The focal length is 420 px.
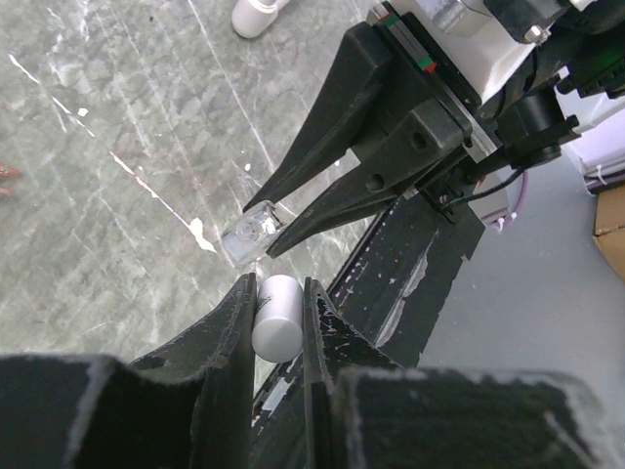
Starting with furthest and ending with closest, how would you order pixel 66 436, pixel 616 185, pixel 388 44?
pixel 616 185
pixel 388 44
pixel 66 436

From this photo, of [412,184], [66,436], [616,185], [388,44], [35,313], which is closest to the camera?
[66,436]

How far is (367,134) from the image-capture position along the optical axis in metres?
0.207

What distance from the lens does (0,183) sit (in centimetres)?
28.4

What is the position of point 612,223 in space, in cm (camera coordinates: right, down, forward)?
(49.0, -1.8, 69.4)

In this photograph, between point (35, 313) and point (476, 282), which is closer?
point (35, 313)

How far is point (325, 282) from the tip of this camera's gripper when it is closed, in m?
0.261

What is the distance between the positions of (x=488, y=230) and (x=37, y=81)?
51.9cm

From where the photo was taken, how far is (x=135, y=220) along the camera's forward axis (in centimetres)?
32.7

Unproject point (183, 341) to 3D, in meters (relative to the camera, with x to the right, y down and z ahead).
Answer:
(-0.027, 0.022, 0.088)

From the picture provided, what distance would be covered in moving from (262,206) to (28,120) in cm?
20.9

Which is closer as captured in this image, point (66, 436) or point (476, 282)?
point (66, 436)

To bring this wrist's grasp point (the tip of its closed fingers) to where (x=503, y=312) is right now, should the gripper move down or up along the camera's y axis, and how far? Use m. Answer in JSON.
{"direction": "down", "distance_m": 0.079}

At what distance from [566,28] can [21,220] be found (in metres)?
0.348

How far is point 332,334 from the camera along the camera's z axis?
93mm

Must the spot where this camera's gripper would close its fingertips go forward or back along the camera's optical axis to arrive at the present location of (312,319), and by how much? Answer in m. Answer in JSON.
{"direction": "back", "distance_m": 0.048}

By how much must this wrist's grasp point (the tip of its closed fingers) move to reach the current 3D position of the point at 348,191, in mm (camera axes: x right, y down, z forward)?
(27, -39, 58)

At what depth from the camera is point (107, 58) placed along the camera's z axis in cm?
35.0

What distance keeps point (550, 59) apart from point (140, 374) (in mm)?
246

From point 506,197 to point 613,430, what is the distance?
0.361 meters

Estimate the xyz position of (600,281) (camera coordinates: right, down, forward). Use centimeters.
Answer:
(46.5, 7.7, 68.8)

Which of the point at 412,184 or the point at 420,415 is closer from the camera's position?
the point at 420,415

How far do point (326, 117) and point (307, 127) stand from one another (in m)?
0.013

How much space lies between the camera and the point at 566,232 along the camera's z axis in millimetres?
670

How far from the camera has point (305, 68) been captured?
47.0cm

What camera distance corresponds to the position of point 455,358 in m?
0.466

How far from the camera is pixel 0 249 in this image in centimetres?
27.4
